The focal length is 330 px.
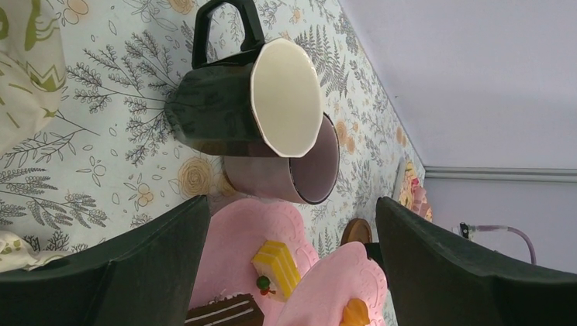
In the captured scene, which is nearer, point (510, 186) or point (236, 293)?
point (236, 293)

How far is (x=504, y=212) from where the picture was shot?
2.806ft

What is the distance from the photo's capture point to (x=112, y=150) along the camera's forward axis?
9.71 inches

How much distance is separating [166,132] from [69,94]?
0.076 m

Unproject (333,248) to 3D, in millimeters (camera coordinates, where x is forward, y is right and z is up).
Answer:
(515, 69, -133)

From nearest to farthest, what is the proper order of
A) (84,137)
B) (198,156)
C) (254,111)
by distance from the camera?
(254,111), (84,137), (198,156)

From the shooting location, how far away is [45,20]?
0.143 metres

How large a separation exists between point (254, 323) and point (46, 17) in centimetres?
26.8

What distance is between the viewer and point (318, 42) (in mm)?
478

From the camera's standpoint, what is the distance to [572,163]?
77.9 centimetres

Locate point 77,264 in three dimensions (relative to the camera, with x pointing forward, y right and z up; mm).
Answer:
(73, -45, -22)

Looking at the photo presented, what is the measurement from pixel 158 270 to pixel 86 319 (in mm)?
32

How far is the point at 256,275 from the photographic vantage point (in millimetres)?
365

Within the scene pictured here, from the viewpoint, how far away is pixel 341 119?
53.6 cm

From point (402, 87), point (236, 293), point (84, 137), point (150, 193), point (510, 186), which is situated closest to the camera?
point (84, 137)

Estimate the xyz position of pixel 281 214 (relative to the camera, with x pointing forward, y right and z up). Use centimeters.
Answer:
(37.8, -0.8, -5.9)

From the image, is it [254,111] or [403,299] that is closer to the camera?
[403,299]

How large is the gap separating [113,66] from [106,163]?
7.1 centimetres

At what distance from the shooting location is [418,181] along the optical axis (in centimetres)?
85.1

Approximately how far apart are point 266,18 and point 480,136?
0.642m

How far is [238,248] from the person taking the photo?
13.53 inches

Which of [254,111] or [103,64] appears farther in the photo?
[103,64]

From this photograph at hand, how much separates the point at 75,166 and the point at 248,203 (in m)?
0.150
